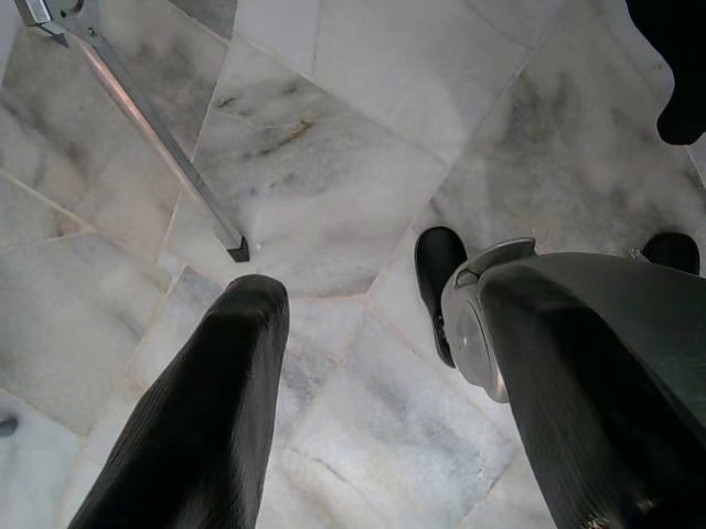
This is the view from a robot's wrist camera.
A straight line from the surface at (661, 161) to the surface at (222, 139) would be 0.600 metres long.
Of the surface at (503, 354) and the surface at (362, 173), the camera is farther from the surface at (362, 173).
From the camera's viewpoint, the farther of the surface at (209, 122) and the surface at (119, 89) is the surface at (209, 122).
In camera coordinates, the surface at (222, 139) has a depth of 0.642 metres.
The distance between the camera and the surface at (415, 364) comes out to 0.641 metres.
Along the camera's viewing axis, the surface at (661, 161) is 0.589 metres out.
